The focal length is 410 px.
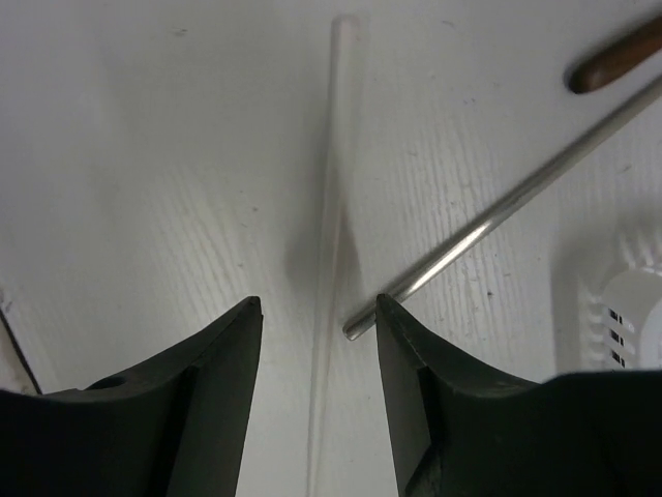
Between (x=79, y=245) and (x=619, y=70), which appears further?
(x=79, y=245)

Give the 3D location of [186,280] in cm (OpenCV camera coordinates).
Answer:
(-6.4, 1.2, 17.8)

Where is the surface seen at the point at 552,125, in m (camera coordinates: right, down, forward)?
(0.086, -0.049, 0.159)

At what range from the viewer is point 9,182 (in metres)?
0.167

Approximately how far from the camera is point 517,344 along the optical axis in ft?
0.606

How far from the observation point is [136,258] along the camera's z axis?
17.6 cm

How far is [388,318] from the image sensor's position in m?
0.119

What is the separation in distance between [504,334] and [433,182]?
0.077 m

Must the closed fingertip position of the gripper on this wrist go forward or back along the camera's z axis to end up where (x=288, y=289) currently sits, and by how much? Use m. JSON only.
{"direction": "forward", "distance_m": 0.030}

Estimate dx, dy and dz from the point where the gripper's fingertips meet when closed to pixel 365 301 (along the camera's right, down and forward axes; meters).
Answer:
(0.020, 0.003, 0.031)

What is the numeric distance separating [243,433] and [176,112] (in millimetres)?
120

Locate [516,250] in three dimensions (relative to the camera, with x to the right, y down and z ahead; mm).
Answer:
(78, -1, 173)

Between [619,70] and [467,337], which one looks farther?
[467,337]

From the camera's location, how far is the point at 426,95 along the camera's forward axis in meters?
0.157

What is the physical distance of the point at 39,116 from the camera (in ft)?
0.526

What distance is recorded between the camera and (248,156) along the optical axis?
164mm

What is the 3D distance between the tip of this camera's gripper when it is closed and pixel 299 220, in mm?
40

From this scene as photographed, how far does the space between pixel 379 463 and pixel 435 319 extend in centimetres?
8.2

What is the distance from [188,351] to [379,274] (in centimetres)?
9.9

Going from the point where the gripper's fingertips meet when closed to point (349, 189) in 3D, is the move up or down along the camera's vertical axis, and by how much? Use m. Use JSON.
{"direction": "up", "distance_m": 0.044}

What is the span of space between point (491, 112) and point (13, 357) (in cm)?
23.7

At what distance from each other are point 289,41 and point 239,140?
41mm

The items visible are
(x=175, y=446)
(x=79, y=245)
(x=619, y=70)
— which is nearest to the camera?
(x=175, y=446)

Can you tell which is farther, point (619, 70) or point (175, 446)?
point (619, 70)

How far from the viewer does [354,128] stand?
0.160 meters

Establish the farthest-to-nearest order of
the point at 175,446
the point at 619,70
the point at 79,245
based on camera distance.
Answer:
the point at 79,245 > the point at 619,70 > the point at 175,446

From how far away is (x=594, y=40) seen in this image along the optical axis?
151 mm
